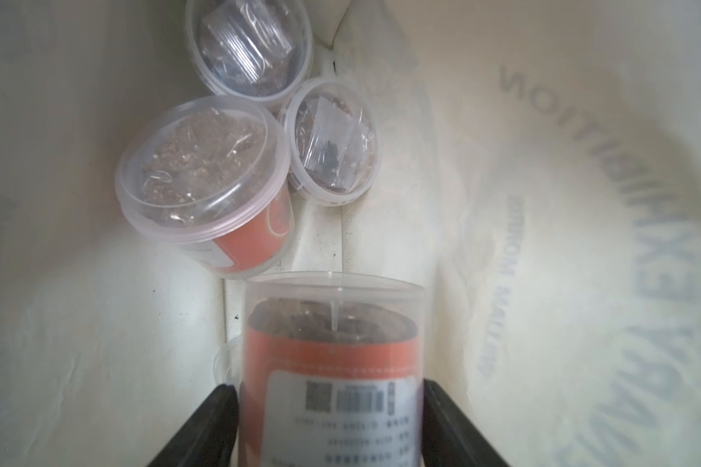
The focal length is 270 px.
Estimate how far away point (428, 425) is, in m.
0.08
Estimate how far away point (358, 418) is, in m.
0.07
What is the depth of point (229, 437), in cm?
8.8
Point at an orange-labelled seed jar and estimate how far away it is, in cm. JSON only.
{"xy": [331, 357], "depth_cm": 6.7}
